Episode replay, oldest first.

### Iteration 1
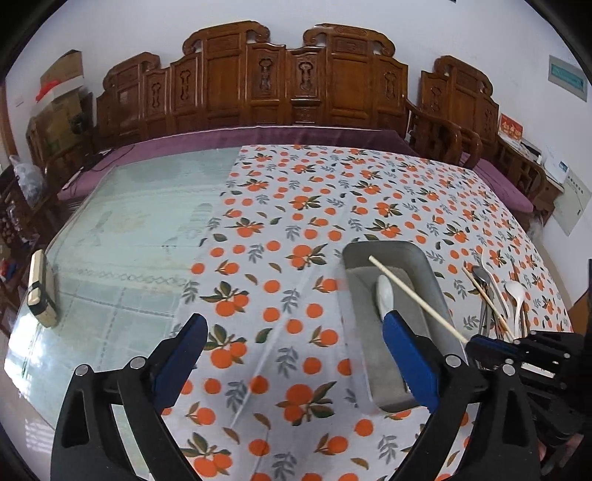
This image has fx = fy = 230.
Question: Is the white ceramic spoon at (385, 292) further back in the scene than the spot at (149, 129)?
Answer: no

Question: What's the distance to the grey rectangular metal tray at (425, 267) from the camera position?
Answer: about 0.273m

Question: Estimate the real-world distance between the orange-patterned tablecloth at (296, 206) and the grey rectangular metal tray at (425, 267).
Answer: about 0.253m

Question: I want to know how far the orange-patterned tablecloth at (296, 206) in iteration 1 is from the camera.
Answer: about 0.422m


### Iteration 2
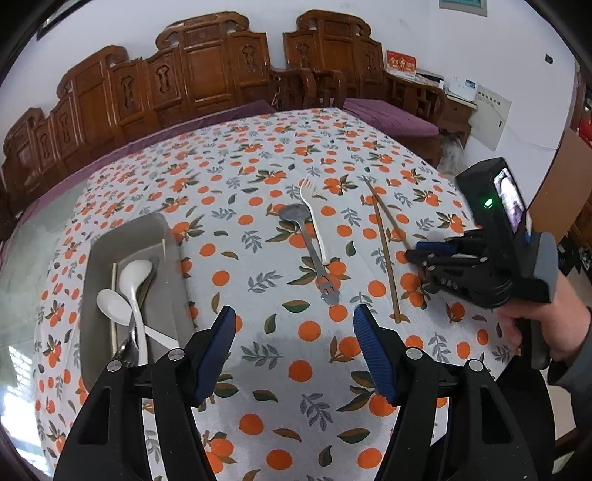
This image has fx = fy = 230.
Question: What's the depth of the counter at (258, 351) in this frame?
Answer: about 0.197m

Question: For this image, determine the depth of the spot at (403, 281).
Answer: about 0.242m

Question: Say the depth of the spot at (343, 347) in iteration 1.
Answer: about 0.249m


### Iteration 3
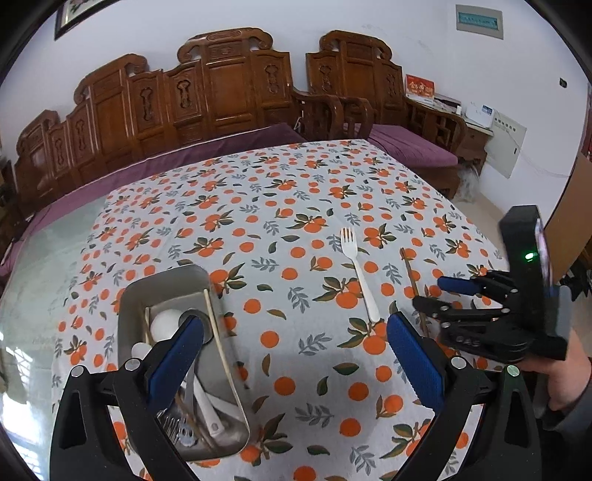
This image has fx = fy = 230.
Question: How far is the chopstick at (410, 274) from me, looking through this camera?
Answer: about 0.301m

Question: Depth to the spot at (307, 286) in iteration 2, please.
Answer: about 0.241m

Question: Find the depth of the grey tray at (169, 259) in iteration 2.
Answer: about 0.208m

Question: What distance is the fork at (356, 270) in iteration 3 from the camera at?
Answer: about 0.304m

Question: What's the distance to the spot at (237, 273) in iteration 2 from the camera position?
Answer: about 0.252m

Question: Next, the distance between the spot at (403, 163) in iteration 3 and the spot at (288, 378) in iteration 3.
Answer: about 0.942m

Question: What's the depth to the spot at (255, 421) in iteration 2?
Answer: about 0.154m

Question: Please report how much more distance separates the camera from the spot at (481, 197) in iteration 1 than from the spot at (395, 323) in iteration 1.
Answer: about 0.409m

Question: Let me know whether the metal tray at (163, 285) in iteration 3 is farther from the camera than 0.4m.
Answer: no

